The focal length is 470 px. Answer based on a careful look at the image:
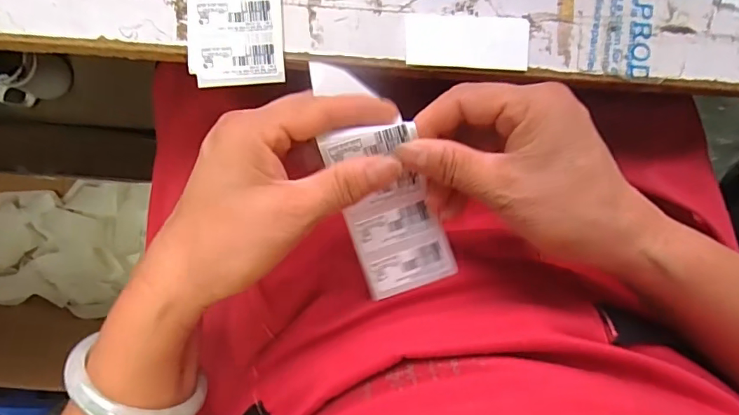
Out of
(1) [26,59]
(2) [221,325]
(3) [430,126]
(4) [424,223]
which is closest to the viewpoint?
(3) [430,126]

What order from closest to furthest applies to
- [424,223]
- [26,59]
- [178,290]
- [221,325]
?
1. [178,290]
2. [424,223]
3. [221,325]
4. [26,59]

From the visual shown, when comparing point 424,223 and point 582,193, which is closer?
point 582,193

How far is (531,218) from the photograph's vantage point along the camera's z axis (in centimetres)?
22.5

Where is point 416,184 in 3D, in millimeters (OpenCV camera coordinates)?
(27, -13, 268)

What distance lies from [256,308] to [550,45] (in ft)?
0.838

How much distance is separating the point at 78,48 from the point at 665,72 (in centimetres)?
36.8

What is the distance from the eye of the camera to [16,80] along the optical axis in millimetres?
710

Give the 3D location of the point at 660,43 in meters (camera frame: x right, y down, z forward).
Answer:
(0.188, -0.106, 0.307)

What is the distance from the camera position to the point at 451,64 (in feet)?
0.971

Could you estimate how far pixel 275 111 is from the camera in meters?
0.228

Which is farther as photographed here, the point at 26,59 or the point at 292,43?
the point at 26,59

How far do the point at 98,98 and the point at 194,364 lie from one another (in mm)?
803

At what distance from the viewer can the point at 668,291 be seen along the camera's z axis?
0.726ft

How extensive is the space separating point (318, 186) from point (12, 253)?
1016 mm

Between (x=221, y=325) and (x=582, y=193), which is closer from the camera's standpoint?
(x=582, y=193)

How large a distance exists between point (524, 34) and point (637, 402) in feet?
0.707

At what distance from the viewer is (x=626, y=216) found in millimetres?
216

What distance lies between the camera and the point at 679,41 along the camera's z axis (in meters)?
0.307

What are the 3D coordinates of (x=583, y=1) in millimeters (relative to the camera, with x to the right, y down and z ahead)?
(138, -132, 305)

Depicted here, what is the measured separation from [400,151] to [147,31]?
6.81 inches

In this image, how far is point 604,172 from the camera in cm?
21.6

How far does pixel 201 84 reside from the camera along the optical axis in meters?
0.282
